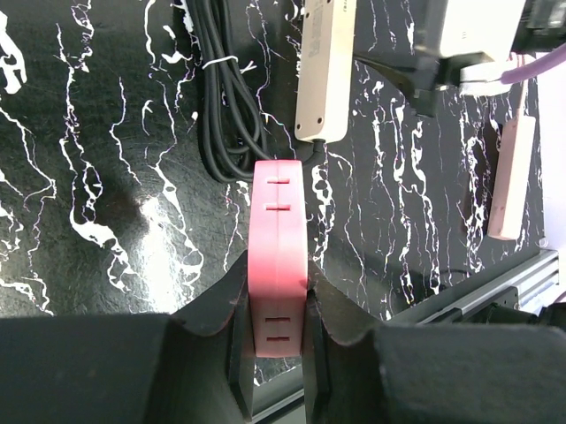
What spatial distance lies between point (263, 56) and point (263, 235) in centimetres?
26.8

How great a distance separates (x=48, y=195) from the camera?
9.25 inches

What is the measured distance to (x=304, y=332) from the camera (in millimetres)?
110

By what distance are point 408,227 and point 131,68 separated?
0.361 m

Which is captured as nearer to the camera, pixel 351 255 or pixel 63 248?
pixel 63 248

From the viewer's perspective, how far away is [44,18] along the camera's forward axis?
23.1cm

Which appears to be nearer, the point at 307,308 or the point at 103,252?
the point at 307,308

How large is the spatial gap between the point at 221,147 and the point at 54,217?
133 mm

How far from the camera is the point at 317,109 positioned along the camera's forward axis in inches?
12.58

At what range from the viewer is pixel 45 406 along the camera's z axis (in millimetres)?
29

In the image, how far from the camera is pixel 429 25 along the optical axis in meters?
0.184

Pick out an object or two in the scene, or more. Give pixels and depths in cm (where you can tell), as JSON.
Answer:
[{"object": "cord", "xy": [236, 109]}, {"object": "pink slotted block", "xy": [279, 222], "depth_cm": 11.0}, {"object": "pale pink bar", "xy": [512, 177], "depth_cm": 53.6}, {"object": "cream strip", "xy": [325, 71], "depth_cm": 31.5}]

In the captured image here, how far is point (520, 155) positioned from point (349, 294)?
37.9cm

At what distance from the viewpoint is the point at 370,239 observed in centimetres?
41.2

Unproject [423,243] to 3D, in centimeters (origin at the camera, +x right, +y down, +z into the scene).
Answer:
(19.0, 3.9, 47.0)

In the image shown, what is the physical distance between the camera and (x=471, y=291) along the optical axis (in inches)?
21.90

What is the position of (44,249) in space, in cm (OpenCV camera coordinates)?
(-16.5, 2.4, 23.5)

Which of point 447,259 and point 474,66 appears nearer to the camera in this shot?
point 474,66
